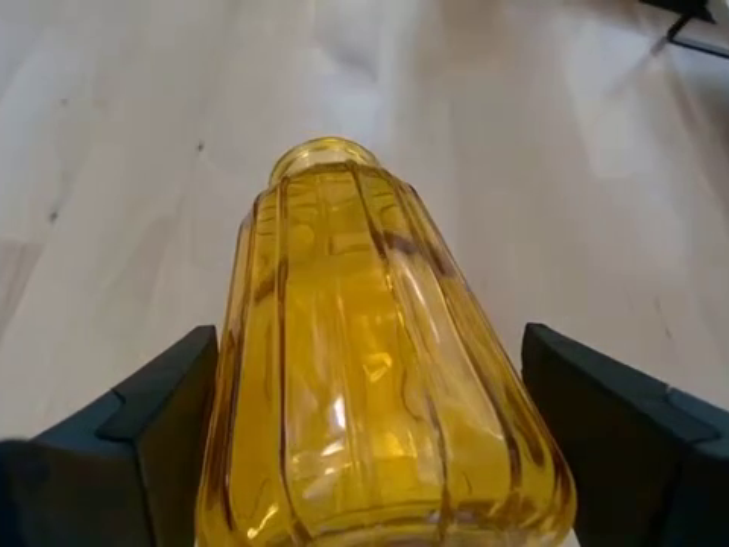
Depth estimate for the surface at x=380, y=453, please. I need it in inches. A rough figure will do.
3

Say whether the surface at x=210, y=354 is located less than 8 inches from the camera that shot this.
yes

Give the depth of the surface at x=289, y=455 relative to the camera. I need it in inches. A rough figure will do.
3

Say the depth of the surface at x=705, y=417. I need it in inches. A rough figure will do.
3

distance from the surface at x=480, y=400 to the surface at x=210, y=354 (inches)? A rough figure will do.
2

